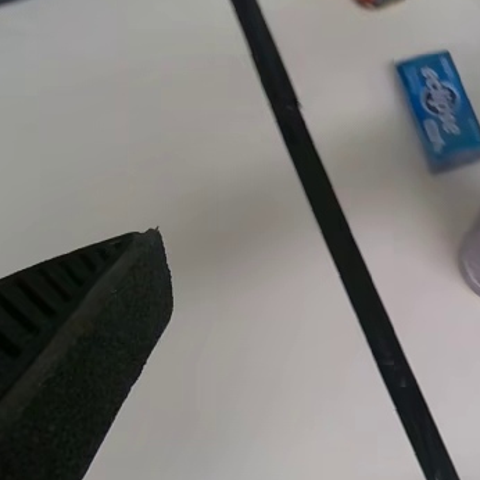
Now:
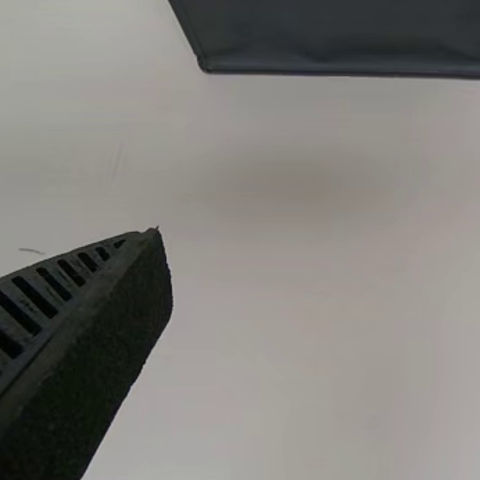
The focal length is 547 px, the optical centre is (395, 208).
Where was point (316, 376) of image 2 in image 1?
hidden
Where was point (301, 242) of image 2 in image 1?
[24, 231]
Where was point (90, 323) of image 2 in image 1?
on the gripper
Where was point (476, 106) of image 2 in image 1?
out of view
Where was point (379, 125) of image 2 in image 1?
[80, 48]
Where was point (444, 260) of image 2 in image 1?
[213, 182]
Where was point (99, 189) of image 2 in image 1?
out of view
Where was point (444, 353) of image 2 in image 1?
[248, 292]
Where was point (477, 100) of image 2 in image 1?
out of view
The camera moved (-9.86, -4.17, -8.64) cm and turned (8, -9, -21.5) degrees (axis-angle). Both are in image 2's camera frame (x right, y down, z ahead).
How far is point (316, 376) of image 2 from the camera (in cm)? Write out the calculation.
Same point in image 1: hidden, so can't triangulate
Depth by eye ≈ 41.5 cm
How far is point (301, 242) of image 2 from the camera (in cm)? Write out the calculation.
Same point in image 1: (24, 231)
Lens distortion: too large to triangulate
Depth by eye ≈ 46.0 cm
